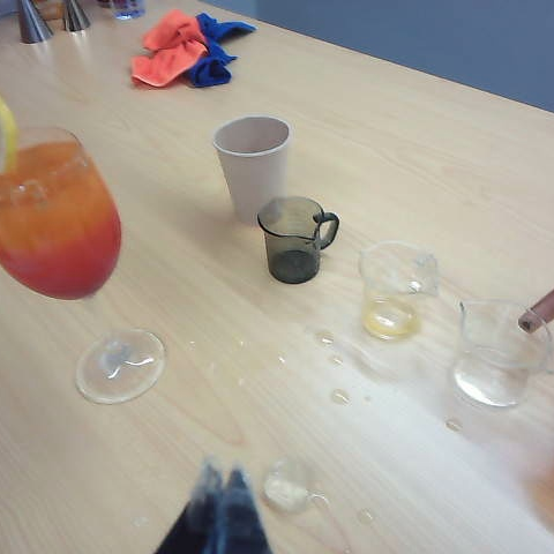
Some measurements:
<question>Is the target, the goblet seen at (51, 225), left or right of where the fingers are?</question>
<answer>left</answer>
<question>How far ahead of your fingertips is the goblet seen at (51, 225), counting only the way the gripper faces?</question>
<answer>about 19.8cm</answer>
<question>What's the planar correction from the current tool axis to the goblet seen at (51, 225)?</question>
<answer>left 11.9cm; down 4.7cm</answer>
